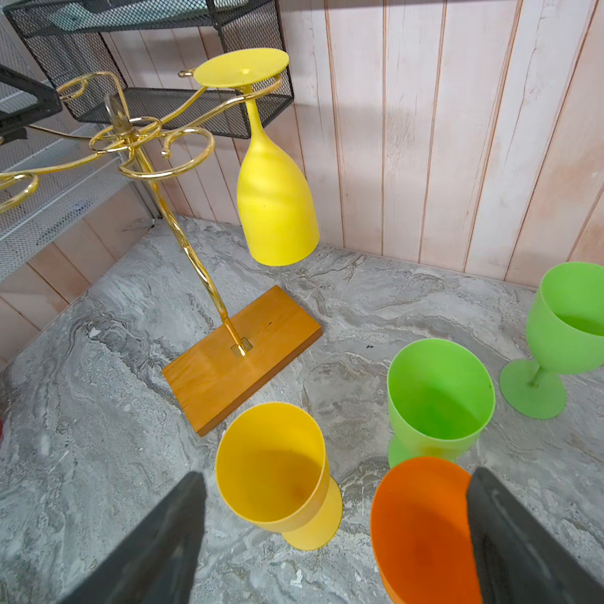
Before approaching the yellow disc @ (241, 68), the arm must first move 75 mm to the left and 120 mm up.
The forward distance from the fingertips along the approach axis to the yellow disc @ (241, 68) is 248 mm.
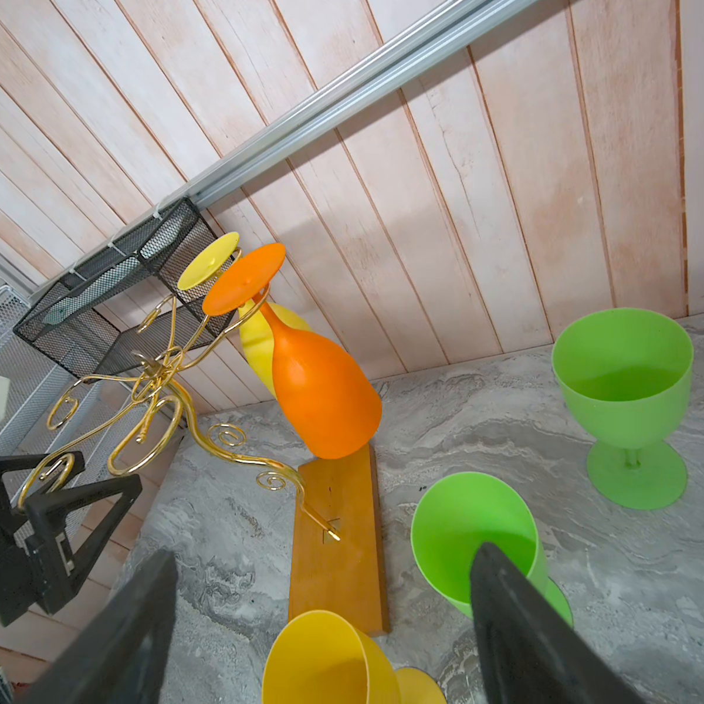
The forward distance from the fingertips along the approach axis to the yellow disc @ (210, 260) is 318 mm.
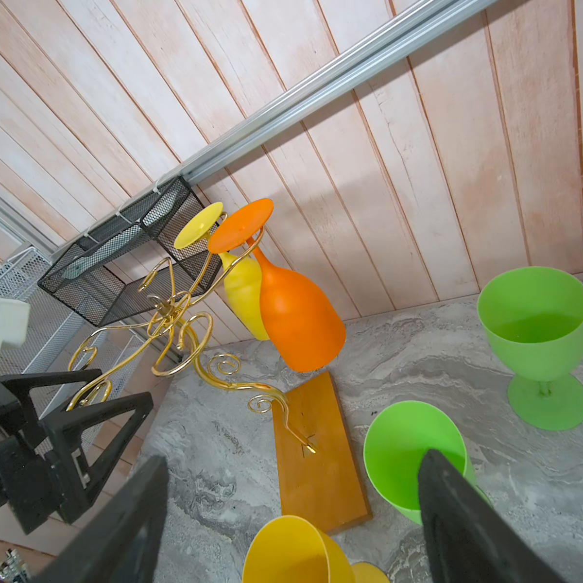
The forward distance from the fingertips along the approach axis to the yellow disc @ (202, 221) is 334 mm.
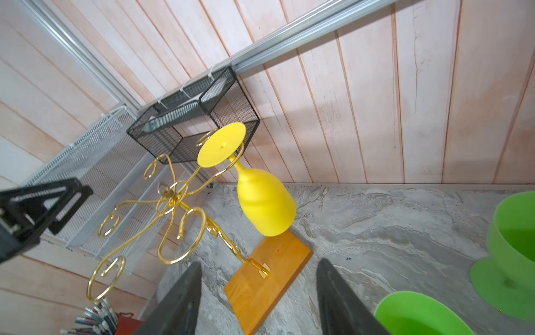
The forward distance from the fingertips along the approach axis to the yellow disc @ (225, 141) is 166 mm.
